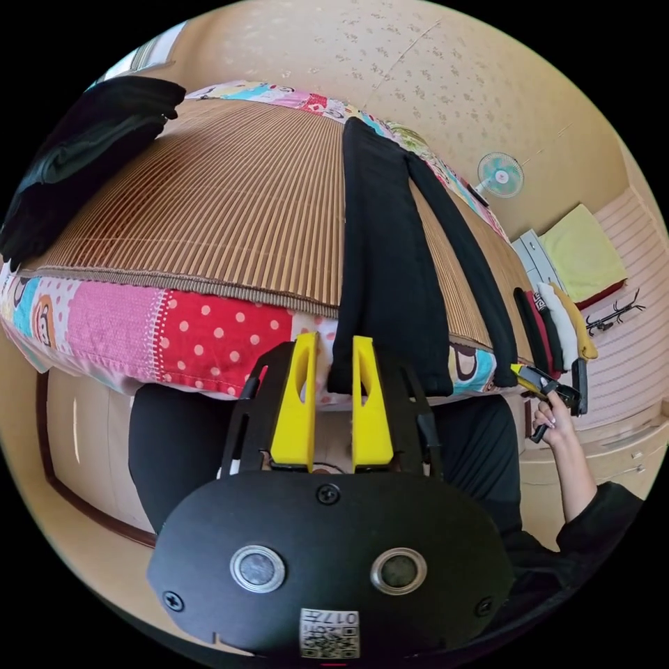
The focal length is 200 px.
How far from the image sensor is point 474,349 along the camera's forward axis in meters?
0.259

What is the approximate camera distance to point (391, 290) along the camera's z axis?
0.677ft

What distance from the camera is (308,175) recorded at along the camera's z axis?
22.9 cm

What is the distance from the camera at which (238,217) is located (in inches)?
6.35

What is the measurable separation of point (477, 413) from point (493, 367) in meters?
0.128

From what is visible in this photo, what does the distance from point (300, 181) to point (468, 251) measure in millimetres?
386

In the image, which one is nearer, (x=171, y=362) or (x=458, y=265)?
(x=171, y=362)

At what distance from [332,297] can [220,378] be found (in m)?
0.116

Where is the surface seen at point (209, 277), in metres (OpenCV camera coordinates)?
(-0.103, -0.052, 0.133)

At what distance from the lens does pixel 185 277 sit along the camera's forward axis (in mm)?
124

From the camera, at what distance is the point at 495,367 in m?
0.290

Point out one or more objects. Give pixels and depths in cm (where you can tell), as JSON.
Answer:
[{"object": "black pants", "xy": [390, 265], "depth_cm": 21.9}, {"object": "bamboo mat", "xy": [230, 202], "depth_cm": 16.3}, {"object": "fan", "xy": [500, 174]}, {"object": "patchwork sheet", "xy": [209, 334], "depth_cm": 13.0}]

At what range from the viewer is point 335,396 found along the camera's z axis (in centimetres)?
16.6

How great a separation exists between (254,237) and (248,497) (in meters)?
0.193

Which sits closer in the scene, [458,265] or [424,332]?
[424,332]

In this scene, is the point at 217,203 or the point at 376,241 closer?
the point at 217,203

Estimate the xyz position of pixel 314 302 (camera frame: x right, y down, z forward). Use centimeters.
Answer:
(-2.0, -3.5, 16.7)

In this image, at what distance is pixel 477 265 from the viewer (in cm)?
36.1
